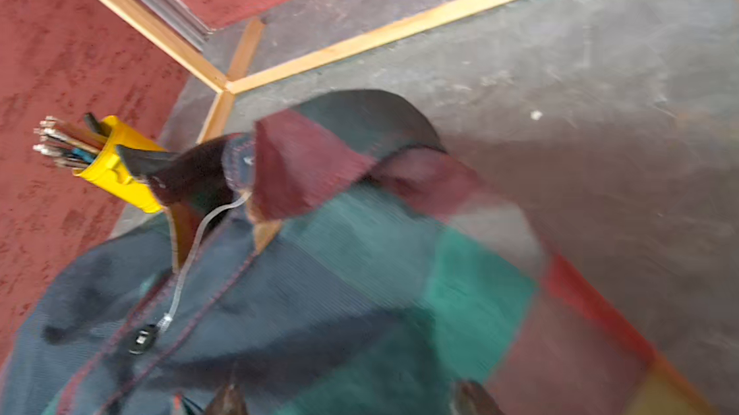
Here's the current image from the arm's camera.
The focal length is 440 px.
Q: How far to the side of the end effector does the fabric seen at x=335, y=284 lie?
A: Roughly 5 mm to the left.
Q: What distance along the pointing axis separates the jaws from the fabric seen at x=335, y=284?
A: It's 87 mm.
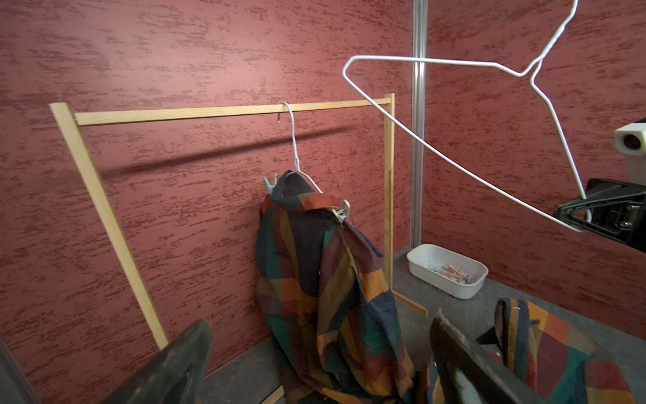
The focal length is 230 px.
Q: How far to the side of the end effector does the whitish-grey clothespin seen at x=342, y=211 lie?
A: Roughly 31 mm to the right.
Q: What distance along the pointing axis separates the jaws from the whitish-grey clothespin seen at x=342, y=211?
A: It's 216 mm.
